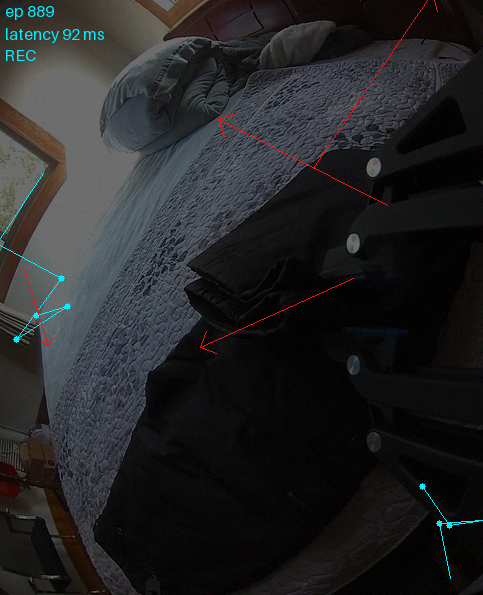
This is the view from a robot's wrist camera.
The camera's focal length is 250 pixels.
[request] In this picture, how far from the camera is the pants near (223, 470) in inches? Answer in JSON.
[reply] {"answer_in": 7.1}
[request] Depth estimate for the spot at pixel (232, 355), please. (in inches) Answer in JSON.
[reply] {"answer_in": 9.2}
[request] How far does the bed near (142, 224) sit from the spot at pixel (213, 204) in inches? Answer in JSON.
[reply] {"answer_in": 14.1}
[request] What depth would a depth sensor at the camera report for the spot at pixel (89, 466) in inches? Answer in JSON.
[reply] {"answer_in": 14.0}
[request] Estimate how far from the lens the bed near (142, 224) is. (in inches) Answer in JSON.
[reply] {"answer_in": 28.1}
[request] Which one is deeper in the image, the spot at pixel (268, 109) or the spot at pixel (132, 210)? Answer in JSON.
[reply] {"answer": "spot at pixel (132, 210)"}
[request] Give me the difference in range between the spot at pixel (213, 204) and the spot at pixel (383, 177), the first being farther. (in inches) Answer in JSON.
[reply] {"answer_in": 16.0}
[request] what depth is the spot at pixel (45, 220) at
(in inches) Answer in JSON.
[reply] {"answer_in": 55.0}
